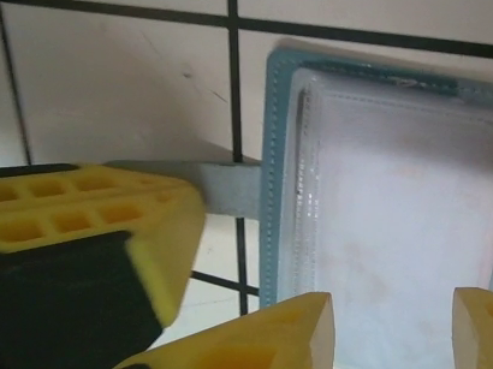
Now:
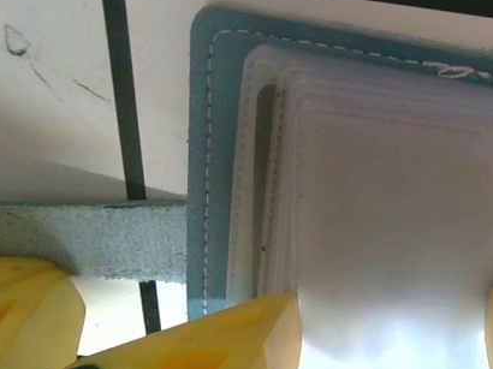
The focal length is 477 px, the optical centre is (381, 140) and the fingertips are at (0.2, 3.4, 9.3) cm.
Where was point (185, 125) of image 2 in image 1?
[264, 117]
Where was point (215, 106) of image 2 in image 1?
[278, 104]
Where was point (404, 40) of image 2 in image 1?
[380, 64]
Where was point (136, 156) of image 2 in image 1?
[238, 136]
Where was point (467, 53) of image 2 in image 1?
[413, 72]
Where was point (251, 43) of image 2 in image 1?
[296, 67]
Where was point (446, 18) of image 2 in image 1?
[404, 52]
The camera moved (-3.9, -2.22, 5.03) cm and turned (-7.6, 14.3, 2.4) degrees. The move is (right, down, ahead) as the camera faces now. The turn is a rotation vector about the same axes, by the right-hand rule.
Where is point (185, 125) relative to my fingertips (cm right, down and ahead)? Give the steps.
In image 1: (264, 117)
Lens distortion: small
With the camera's turn undone = (264, 117) rotated by (7.6, -14.3, -2.4) degrees = (121, 55)
Disparity in y = 55 - 125 = -70 px
Pixels from centre = 55 - 140 = -85 px
Depth = (focal length * move down - pixels from centre * move ahead) / disparity = (477 * (-2.22) - (-85) * 5.03) / (-70) = (-1058.94 - (-427.55)) / (-70) = -631.39 / (-70) = 9.0 cm
Right of the camera = (x - centre x) * depth / focal length = (185 - 381) * 9.0 / 477 = -3.7 cm
Down from the camera = (y - centre y) * depth / focal length = (125 - 140) * 9.0 / 477 = -0.3 cm
Offset = (right, down, depth) - fingertips = (-3.7, -0.3, 9.0) - (0.2, 3.4, 9.3) = (-3.9, -3.7, -0.3) cm
Is that point where the fingertips would close? no
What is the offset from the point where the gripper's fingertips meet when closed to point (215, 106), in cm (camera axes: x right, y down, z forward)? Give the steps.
In image 1: (278, 104)
Lens distortion: small
With the camera's turn undone = (278, 104) rotated by (7.6, -14.3, -2.4) degrees = (137, 40)
Disparity in x = 137 - 215 = -78 px
Pixels from centre = 137 - 381 = -244 px
Depth = (focal length * move right - pixels from centre * move ahead) / disparity = (477 * (-3.9) - (-244) * 5.03) / (-78) = (-1860.3 - (-1227.32)) / (-78) = -632.98 / (-78) = 8.1 cm
Right of the camera = (x - centre x) * depth / focal length = (215 - 381) * 8.1 / 477 = -2.8 cm
Down from the camera = (y - centre y) * depth / focal length = (106 - 140) * 8.1 / 477 = -0.6 cm
Offset = (right, down, depth) - fingertips = (-2.8, -0.6, 8.1) - (0.2, 3.4, 9.3) = (-3.0, -4.0, -1.2) cm
Is that point where the fingertips would close? no
